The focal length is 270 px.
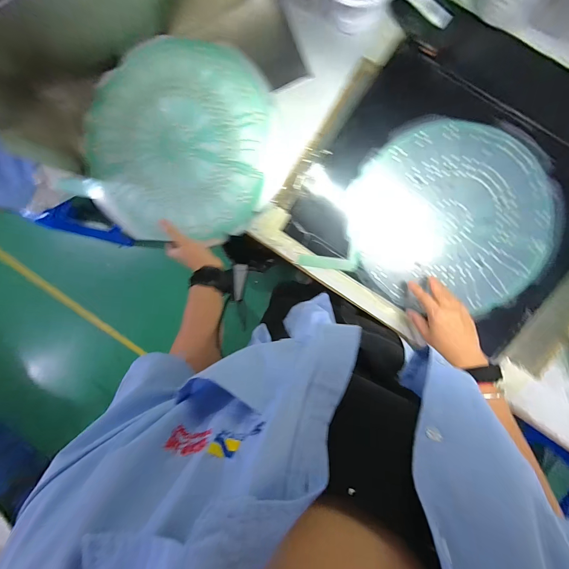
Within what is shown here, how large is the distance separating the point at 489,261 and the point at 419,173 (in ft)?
0.678

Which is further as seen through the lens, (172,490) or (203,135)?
(203,135)

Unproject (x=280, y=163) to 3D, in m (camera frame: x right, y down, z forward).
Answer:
(-0.008, -0.249, 0.561)

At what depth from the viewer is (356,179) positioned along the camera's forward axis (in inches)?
20.26

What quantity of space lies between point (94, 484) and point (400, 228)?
0.541 metres

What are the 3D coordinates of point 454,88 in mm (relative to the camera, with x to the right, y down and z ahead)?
(302, -349, 481)

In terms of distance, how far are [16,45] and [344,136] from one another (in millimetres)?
581

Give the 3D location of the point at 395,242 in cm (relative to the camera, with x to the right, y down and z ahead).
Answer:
(21.4, -8.1, 52.6)

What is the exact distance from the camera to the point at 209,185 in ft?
1.677

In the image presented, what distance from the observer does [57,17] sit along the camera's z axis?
1.633 ft

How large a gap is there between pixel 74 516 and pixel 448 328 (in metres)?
0.455

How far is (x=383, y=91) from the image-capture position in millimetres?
519

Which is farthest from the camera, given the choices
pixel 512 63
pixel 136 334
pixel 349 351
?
pixel 136 334

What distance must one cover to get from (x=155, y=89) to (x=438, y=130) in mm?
507

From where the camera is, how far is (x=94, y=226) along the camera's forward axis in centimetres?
146.0

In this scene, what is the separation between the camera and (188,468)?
0.605ft

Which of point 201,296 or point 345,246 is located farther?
point 345,246

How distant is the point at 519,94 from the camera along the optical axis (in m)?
0.509

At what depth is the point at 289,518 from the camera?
15.3 centimetres

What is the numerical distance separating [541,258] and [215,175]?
612 millimetres

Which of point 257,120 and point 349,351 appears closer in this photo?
point 349,351

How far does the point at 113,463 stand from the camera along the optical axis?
7.28 inches

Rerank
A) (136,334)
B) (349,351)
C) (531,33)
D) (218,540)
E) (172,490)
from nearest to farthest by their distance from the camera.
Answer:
(218,540), (172,490), (349,351), (531,33), (136,334)
